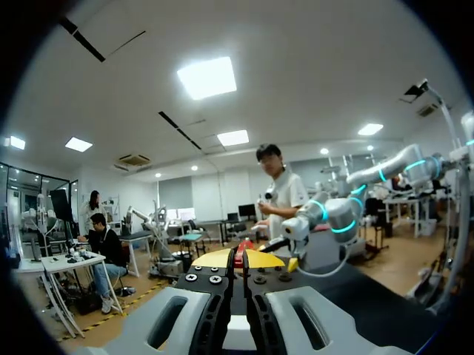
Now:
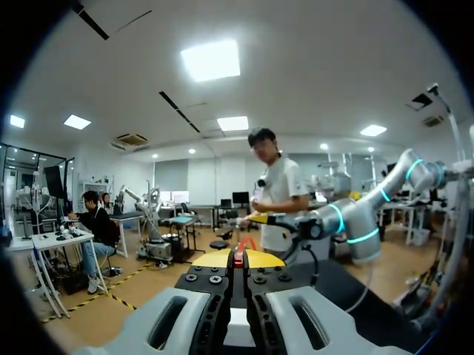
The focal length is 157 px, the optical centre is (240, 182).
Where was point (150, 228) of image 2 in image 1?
[160, 247]
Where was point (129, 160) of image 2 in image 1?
[132, 181]
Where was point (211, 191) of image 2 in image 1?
[217, 207]
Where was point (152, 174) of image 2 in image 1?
[157, 193]
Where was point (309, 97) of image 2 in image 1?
[305, 105]
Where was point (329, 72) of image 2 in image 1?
[322, 78]
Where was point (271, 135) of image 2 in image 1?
[277, 151]
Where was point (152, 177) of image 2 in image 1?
[156, 196]
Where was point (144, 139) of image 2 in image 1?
[146, 159]
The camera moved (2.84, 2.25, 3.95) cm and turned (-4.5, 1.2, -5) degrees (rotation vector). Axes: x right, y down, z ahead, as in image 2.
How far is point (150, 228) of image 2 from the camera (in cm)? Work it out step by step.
In image 1: (160, 247)
Lens distortion: too large to triangulate
Estimated depth ≈ 243.1 cm
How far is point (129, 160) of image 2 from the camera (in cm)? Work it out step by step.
In image 1: (132, 181)
Lens distortion: too large to triangulate
Estimated depth ≈ 444.7 cm
